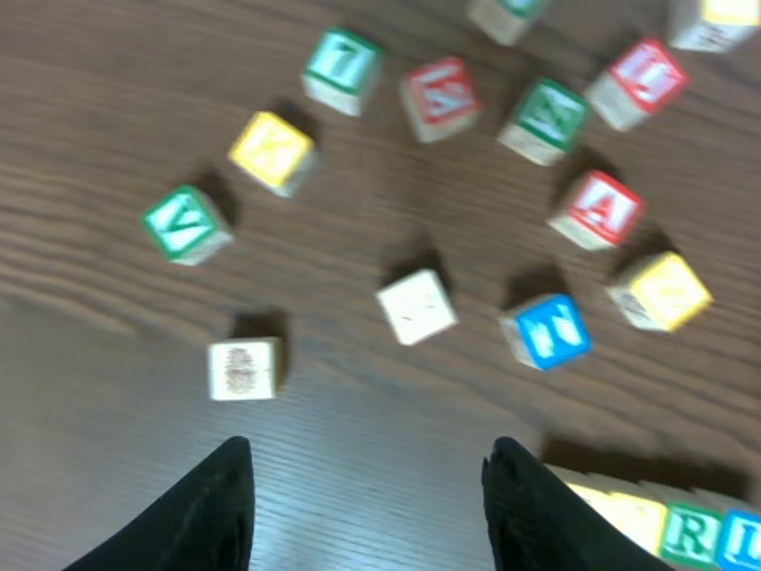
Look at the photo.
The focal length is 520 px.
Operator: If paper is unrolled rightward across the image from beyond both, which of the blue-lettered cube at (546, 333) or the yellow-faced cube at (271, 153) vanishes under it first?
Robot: the yellow-faced cube
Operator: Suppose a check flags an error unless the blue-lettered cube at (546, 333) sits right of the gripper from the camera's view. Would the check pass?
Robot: yes
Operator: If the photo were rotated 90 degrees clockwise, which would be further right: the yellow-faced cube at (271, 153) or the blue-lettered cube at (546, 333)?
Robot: the yellow-faced cube
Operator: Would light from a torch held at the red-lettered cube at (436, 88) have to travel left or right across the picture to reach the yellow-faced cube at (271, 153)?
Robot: left
